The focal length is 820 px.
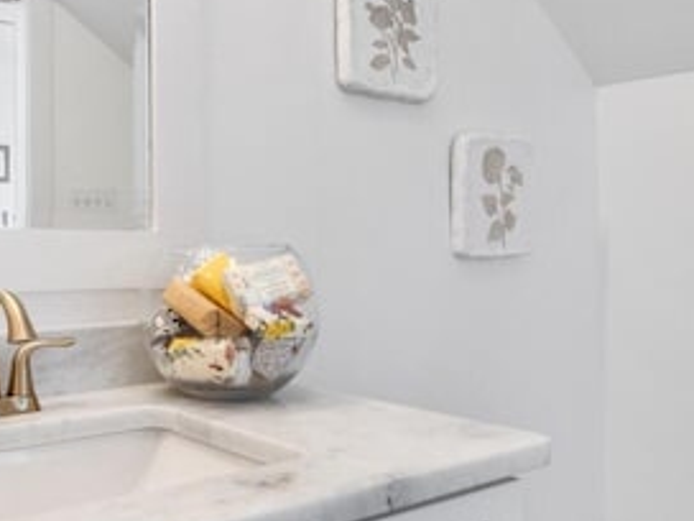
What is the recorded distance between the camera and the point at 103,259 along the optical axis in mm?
1172

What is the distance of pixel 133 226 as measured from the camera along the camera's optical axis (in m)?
1.21

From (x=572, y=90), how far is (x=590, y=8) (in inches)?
8.1

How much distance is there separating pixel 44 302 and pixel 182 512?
0.54 meters

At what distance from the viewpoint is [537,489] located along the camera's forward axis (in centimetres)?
197

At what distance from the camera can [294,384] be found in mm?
1388

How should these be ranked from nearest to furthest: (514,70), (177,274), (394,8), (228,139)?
(177,274) → (228,139) → (394,8) → (514,70)

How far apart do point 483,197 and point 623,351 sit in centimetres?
60

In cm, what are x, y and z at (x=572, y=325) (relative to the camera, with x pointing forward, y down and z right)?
(210, 15, 51)

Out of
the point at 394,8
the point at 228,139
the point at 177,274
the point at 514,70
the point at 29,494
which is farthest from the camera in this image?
the point at 514,70

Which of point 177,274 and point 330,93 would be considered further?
point 330,93

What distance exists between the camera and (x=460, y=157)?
1.77 metres

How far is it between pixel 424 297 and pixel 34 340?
91 cm

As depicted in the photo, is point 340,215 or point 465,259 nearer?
point 340,215

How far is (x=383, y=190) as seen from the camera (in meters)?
1.63

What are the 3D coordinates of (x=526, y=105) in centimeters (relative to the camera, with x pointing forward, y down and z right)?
(197, -35, 39)

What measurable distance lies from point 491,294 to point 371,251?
15.2 inches

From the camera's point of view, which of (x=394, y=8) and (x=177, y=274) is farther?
(x=394, y=8)

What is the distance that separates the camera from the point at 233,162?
4.47ft

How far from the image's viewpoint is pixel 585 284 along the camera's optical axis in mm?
2139

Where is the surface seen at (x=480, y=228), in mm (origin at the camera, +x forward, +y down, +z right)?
(1823, -70, 266)

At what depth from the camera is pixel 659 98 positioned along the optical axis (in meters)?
2.08

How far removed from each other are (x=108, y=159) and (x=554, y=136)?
1193 millimetres
